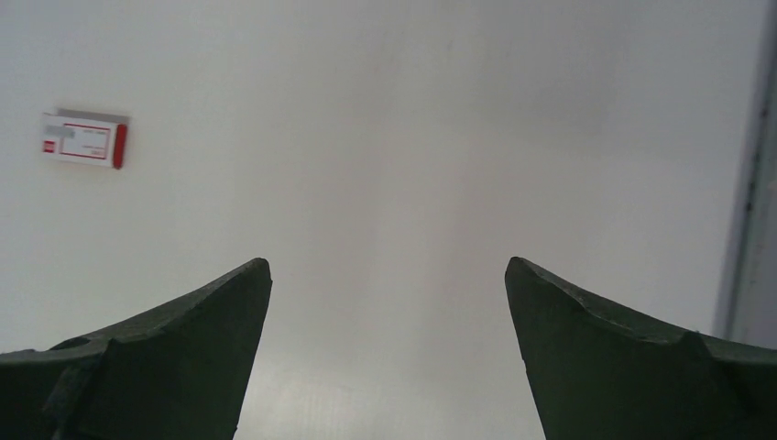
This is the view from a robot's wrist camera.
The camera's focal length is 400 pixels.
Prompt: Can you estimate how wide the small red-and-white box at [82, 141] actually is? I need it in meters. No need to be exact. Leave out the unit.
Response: 0.04

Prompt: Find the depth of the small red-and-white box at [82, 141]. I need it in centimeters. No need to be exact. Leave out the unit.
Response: 34

